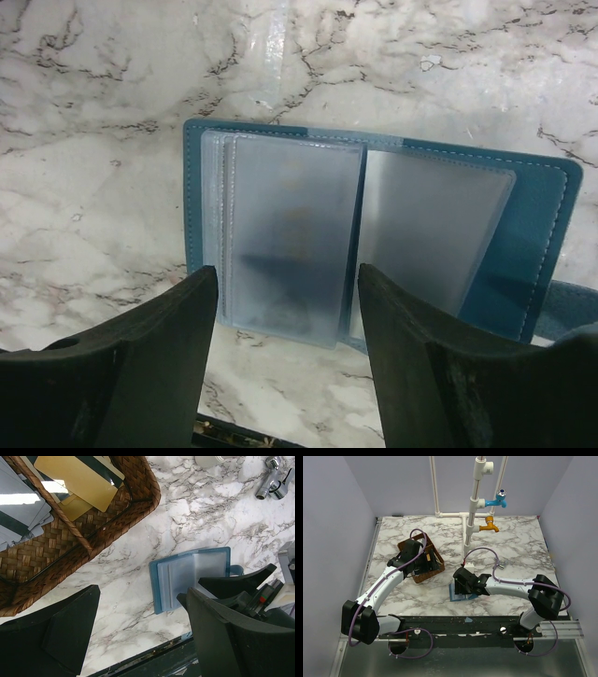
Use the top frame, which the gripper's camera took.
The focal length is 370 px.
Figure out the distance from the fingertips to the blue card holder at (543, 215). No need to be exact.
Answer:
I'd put it at 11 cm.
